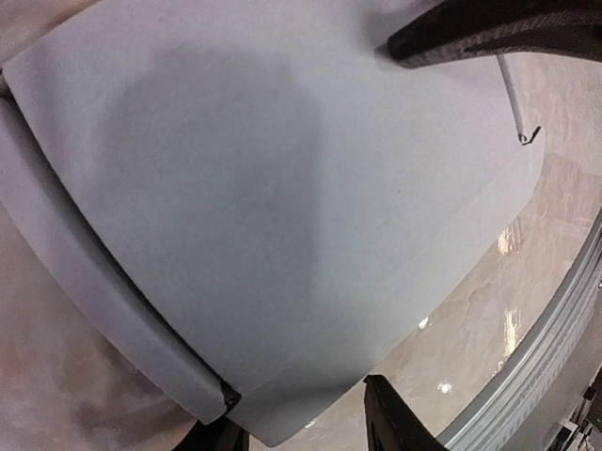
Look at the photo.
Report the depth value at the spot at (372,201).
7.3 cm.
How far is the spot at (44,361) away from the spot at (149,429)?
4.0 cm.
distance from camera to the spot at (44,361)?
6.8 cm.
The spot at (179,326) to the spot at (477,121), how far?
9.4 cm.
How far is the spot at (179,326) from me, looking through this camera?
6.1 cm.
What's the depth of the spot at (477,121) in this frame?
8.5 cm.
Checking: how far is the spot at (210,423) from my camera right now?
6.7 cm.
